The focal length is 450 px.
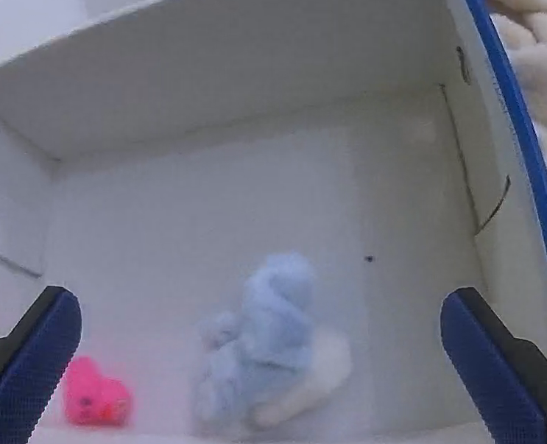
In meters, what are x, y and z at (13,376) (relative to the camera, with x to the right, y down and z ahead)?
(-0.051, 0.032, 0.076)

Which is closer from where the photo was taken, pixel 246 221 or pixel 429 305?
pixel 429 305

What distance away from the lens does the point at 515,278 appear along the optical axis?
17.7 centimetres

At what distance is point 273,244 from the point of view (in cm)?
28.6

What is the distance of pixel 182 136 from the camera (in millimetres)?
339

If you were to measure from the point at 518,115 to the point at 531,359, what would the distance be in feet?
0.326

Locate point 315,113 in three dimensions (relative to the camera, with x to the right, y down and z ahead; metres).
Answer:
(0.030, -0.075, 0.310)

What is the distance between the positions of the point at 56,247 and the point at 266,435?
0.224m

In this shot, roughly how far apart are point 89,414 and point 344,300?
170mm

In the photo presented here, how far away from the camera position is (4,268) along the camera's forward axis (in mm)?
299

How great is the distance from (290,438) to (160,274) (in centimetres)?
13.9

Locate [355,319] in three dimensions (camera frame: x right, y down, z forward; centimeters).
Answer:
(4.7, 5.6, 25.4)

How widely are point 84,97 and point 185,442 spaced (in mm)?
237

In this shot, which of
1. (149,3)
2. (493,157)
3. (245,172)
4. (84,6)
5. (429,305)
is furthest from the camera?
(84,6)

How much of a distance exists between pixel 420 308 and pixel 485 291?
39mm

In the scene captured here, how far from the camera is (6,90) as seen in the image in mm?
277

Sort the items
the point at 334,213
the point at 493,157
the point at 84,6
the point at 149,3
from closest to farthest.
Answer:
the point at 493,157
the point at 149,3
the point at 334,213
the point at 84,6

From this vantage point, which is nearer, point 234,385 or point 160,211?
point 234,385

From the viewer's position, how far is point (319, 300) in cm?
26.4

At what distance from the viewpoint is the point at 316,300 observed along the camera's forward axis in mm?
265

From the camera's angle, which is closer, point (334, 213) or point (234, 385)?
point (234, 385)

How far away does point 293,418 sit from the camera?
0.786 feet

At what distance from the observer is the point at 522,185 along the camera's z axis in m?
0.150
